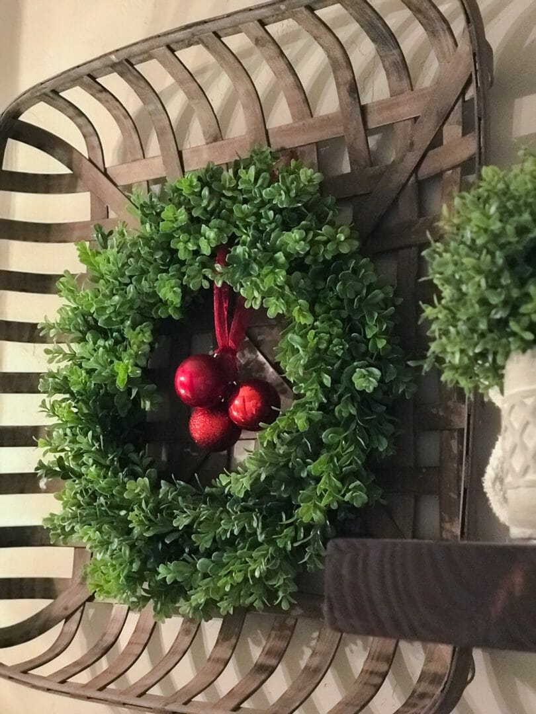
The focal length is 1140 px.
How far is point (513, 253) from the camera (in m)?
0.840
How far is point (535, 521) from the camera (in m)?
0.833
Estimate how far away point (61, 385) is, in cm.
132.2
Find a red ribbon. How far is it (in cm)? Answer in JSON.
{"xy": [222, 315], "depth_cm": 123.6}
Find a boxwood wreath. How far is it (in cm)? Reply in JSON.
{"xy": [288, 452], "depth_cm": 114.9}
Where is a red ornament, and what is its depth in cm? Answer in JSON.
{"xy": [253, 404], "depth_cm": 118.1}
